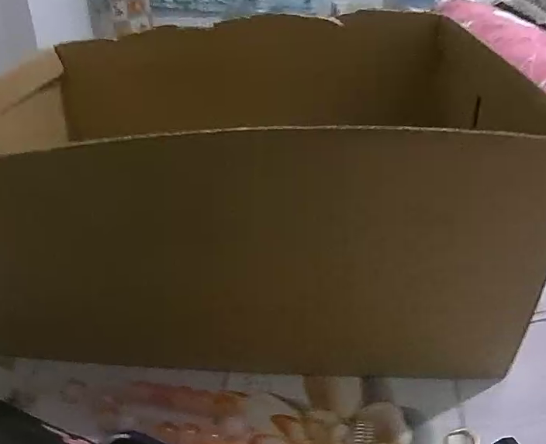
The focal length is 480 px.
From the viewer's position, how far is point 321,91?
0.34m

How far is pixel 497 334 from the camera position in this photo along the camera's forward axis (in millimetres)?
166

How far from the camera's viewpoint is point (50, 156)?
144 millimetres

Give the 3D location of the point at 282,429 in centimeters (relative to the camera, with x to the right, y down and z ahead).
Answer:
(0.4, 8.0, 17.3)

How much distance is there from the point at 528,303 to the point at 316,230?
84 mm

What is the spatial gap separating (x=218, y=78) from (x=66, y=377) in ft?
0.78

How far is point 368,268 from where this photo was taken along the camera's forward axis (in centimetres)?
15.6

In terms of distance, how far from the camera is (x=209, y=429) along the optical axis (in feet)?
0.57

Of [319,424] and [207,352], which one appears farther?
[207,352]

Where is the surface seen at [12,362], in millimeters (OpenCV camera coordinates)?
(-138, 67, 214)

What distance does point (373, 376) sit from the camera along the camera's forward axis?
19.1 centimetres

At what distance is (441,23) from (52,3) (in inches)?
76.38

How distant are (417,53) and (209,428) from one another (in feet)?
0.91

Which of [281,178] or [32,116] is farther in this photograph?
[32,116]

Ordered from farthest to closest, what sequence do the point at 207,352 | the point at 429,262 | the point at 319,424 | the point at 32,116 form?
the point at 32,116 > the point at 207,352 > the point at 319,424 > the point at 429,262

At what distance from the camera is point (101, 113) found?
372 mm

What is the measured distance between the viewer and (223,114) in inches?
14.24
